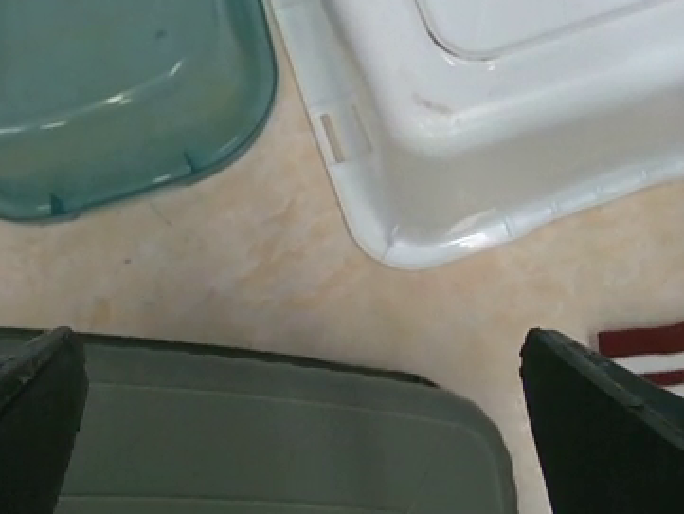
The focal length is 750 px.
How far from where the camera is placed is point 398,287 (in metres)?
0.484

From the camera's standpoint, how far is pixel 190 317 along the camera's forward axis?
1.612 ft

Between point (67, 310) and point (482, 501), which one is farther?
point (67, 310)

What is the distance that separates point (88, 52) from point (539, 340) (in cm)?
39.5

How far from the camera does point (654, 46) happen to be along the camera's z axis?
1.156 ft

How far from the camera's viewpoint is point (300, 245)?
1.627ft

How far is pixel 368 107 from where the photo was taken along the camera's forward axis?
39.5cm

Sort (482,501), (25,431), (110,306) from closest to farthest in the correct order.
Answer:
(25,431) → (482,501) → (110,306)

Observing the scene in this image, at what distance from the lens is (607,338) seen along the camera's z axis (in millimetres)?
461

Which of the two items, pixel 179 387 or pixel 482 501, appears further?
pixel 482 501

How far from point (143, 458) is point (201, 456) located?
2.6cm

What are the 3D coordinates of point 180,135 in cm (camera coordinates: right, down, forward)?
(-10.7, -8.1, 49.1)

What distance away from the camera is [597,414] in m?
0.113

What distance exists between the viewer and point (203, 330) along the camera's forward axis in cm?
48.9

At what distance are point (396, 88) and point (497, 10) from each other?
6.3 centimetres

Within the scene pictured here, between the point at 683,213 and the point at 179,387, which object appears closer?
the point at 179,387

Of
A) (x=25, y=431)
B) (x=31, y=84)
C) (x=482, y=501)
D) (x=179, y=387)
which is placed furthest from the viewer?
(x=31, y=84)

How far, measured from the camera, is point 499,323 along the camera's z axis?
47.4cm

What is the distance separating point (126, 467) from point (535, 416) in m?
0.224

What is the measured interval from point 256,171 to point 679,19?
276 mm

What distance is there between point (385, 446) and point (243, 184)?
22.0 centimetres

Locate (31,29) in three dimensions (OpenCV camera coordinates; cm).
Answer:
(-19.9, -14.6, 46.6)

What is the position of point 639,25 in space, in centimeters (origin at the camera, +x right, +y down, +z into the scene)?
(14.2, -11.1, 35.5)
